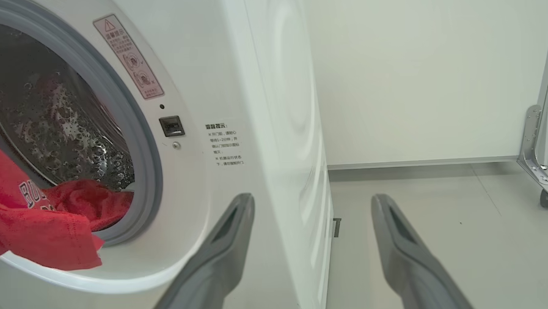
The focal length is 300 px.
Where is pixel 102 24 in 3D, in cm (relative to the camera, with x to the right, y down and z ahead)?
(-15.9, -11.9, 30.5)

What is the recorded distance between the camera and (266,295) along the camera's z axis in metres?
0.403

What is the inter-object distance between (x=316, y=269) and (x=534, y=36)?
2.651 ft

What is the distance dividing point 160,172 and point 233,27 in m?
0.189

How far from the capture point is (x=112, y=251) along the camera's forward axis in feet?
1.476

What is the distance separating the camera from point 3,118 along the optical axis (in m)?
0.486

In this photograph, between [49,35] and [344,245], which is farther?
[344,245]

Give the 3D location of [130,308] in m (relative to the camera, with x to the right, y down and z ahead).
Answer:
(-0.237, 0.250, 0.474)

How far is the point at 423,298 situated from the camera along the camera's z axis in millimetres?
64

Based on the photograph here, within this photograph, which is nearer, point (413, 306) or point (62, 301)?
point (413, 306)

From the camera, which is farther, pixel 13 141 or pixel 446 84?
pixel 446 84

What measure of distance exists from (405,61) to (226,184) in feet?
2.320

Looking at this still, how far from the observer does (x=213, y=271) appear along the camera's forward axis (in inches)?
2.97

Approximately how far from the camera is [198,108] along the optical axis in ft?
0.989

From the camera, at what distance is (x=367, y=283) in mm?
653

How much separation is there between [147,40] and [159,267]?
0.316 m

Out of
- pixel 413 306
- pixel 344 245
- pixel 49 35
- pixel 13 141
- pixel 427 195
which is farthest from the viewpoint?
pixel 427 195

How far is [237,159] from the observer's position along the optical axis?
1.039ft

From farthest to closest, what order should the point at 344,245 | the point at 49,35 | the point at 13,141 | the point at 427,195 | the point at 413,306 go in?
the point at 427,195 > the point at 344,245 > the point at 13,141 > the point at 49,35 > the point at 413,306

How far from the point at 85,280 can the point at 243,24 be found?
469 mm

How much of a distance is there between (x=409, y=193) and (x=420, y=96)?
0.304m

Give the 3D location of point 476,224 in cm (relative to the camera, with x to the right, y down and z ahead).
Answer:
(54.9, 18.4, 74.7)

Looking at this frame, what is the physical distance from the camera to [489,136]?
85.6 centimetres
